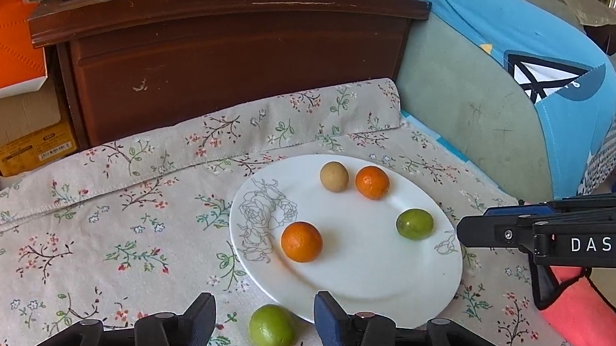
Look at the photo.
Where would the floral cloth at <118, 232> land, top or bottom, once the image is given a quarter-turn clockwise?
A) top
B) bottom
A
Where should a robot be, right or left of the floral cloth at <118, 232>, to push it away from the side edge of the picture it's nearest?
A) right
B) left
B
